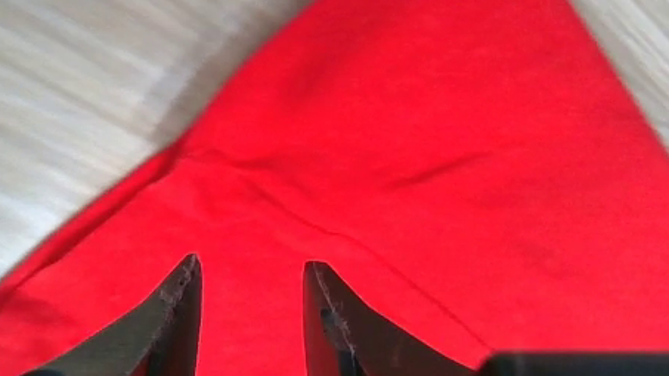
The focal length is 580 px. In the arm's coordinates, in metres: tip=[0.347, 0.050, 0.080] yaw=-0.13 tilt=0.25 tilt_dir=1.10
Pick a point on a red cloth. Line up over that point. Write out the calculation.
Red cloth: pixel (433, 136)
Going straight down, the gripper lands at: (240, 134)
Offset right in the image ≈ 0.070 m
Offset up in the image ≈ -0.002 m
Image right, in the arm's axes = (cos(yaw), sin(yaw)) = (cos(-0.13), sin(-0.13)) = (0.992, -0.130)
Image up, in the arm's axes = (-sin(yaw), cos(yaw)) = (0.130, 0.992)
Move = offset right × image right + offset up × image up = 0.070 × (0.992, -0.130) + (-0.002) × (0.130, 0.992) = (0.069, -0.011) m
Goal = tip + move = (0.347, 0.050) + (0.069, -0.011) = (0.416, 0.039) m
Distance to move = √(0.069² + (-0.011)²) = 0.070 m
Lined up to begin with (within 0.02 m)? 0.070 ≥ 0.02, so no
